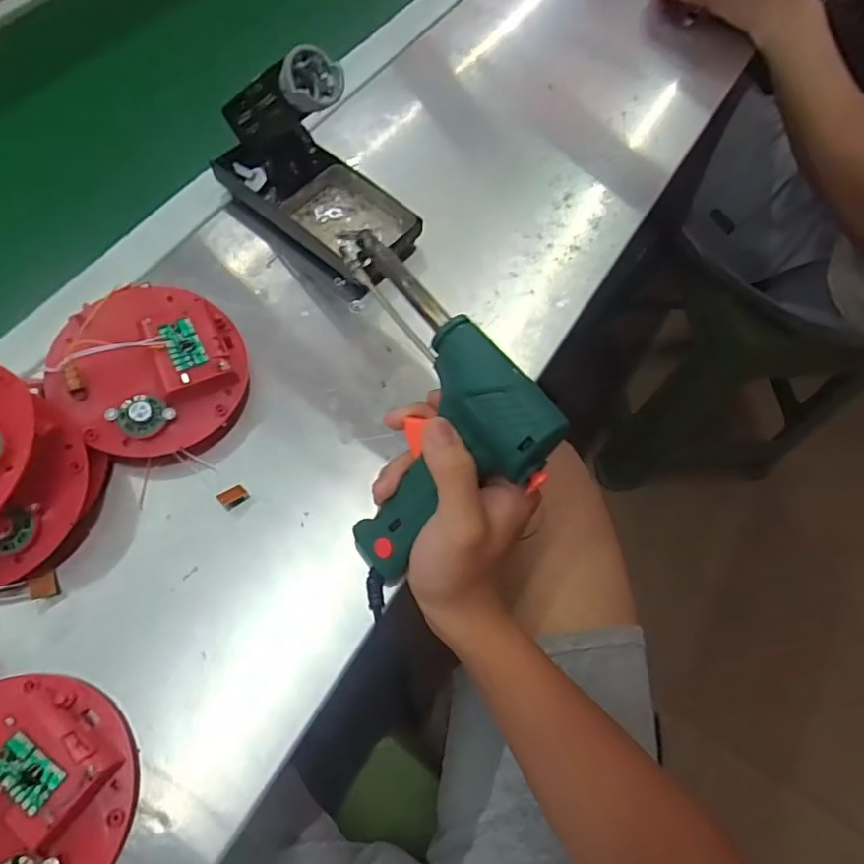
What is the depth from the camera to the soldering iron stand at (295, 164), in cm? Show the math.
Edge pixels: (255, 78), (407, 259)
Actual size parallel to the image plane ≈ 17.8 cm
Apparent size = √((407 − 255)² + (259 − 78)²) = 236 px
Focal length ≈ 550 px
Depth = focal length × actual size ÷ apparent size = 550 × 17.8 ÷ 236 = 41.5 cm
